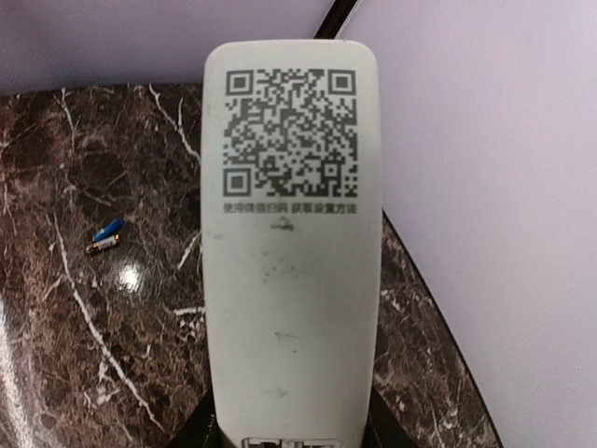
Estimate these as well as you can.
depth at the spot at pixel (221, 295) = 2.5 inches
depth at the spot at pixel (273, 226) = 2.4 inches
3D distance between the spot at pixel (240, 259) and the spot at pixel (179, 168) = 16.3 inches
range to the spot at pixel (240, 259) = 2.5 inches
the spot at pixel (428, 100) depth = 19.3 inches
dist the spot at pixel (272, 269) to the spot at pixel (221, 295) = 0.5 inches
distance camera to the spot at pixel (454, 328) = 20.0 inches
